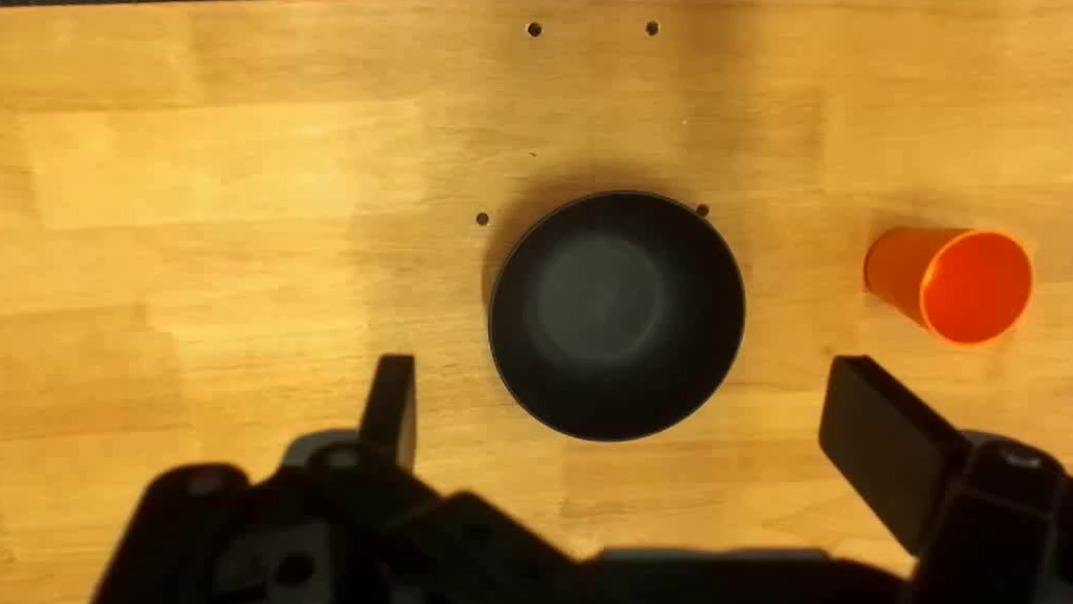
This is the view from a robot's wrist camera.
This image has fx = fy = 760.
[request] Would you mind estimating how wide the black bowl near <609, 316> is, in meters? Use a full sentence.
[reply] Edge to edge, the black bowl near <609, 316> spans 0.172 m.
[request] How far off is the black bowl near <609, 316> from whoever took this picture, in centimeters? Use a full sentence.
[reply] The black bowl near <609, 316> sits 56.4 cm from the camera.
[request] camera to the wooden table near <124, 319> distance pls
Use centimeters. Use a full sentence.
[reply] In camera coordinates, the wooden table near <124, 319> has a depth of 55.2 cm.
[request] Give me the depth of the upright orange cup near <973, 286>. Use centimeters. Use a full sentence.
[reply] Measured from the camera, the upright orange cup near <973, 286> is 55.4 cm away.
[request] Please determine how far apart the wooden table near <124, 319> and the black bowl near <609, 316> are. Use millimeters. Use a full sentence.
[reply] The distance from the wooden table near <124, 319> to the black bowl near <609, 316> is 352 mm.
